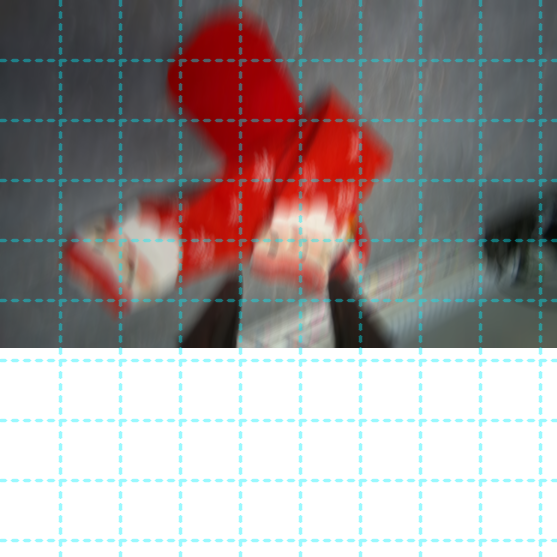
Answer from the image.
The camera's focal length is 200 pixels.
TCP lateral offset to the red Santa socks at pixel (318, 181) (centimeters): right 3.3
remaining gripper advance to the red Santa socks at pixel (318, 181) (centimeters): 8.4
